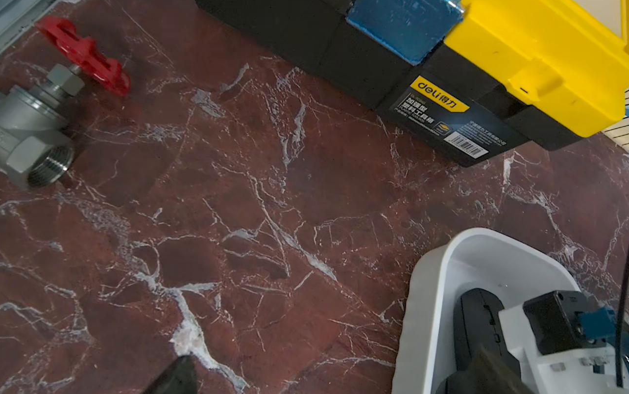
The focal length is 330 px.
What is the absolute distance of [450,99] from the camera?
279mm

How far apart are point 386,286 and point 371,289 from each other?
0.054 feet

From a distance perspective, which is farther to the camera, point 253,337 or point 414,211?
point 414,211

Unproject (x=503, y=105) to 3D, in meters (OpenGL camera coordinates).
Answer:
(0.156, 0.070, -0.258)

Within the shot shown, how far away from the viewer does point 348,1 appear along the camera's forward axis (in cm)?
22.2

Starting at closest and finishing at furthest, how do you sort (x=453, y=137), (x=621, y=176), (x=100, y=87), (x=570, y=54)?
(x=570, y=54) → (x=100, y=87) → (x=453, y=137) → (x=621, y=176)

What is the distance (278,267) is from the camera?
28.3cm

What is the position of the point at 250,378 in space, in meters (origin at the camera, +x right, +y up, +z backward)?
(-0.047, -0.127, -0.259)

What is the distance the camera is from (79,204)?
253mm

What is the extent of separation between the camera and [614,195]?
441 millimetres

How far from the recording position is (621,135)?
490mm

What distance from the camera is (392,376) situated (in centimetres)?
29.1

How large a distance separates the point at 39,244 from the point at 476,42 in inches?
12.82

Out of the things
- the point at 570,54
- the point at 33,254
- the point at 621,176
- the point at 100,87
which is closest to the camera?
the point at 570,54

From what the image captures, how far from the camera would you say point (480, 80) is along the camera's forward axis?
0.771 ft

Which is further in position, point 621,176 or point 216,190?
point 621,176

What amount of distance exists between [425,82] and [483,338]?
21.9cm

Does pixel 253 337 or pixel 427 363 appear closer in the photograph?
pixel 427 363

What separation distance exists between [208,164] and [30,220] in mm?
123

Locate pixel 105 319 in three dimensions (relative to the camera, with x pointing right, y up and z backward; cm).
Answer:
(-14.4, -7.9, -24.2)

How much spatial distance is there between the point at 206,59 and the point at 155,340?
0.223 metres

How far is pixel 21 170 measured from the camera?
0.217m

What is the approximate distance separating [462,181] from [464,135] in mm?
68
